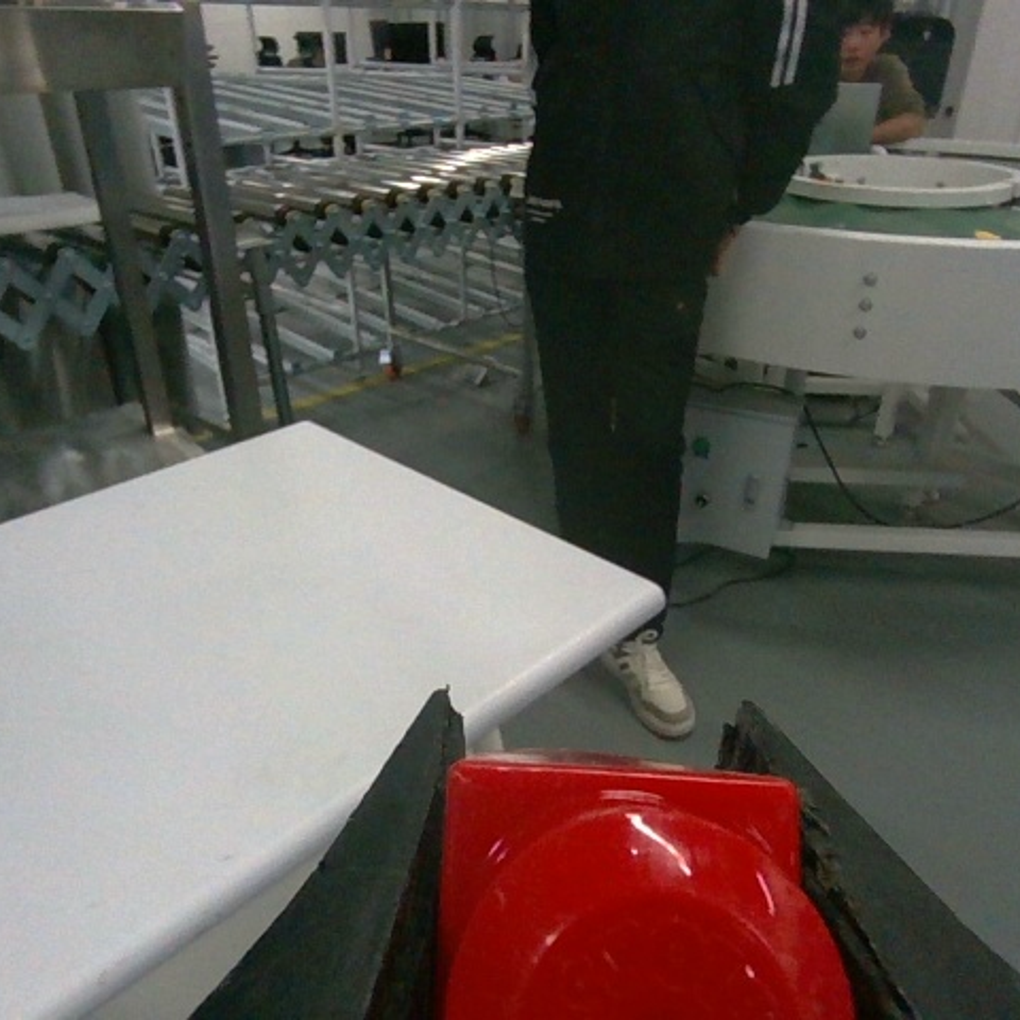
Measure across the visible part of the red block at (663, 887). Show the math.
Actual size ~ 3.1 cm
Endpoints: (440, 887), (804, 887)
Size in pixels = 804 - 440 = 364 px
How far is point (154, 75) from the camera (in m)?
0.998
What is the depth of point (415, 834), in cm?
7.1
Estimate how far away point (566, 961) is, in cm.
6.1
